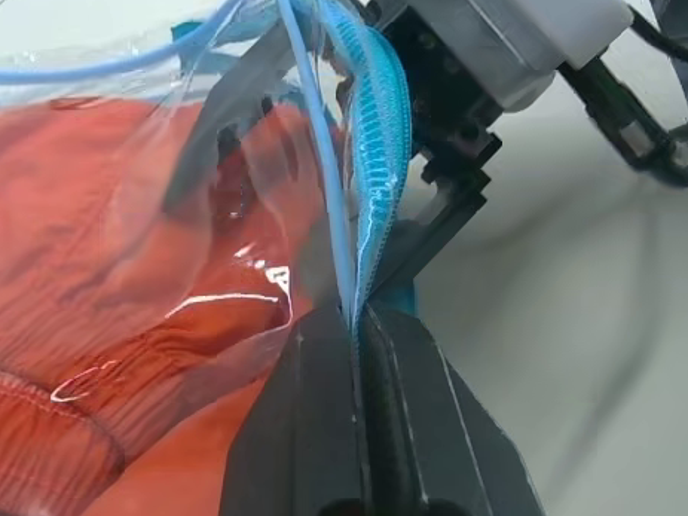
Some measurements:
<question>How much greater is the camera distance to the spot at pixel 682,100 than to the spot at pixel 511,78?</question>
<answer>157 millimeters</answer>
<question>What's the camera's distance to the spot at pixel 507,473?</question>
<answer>62 millimeters</answer>
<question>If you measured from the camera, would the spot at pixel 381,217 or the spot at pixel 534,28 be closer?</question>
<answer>the spot at pixel 381,217</answer>
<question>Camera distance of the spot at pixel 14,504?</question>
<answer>119 millimeters</answer>
